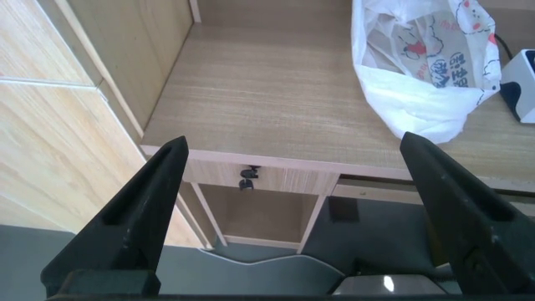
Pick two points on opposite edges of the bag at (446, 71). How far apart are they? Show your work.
Physical size ≈ 22.7 cm
Opposite edges: (355, 71), (501, 71)
Size in the image = 501 - 355 = 146 px
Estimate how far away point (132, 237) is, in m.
0.08
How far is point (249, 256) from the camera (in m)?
1.01
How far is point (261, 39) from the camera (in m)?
0.56
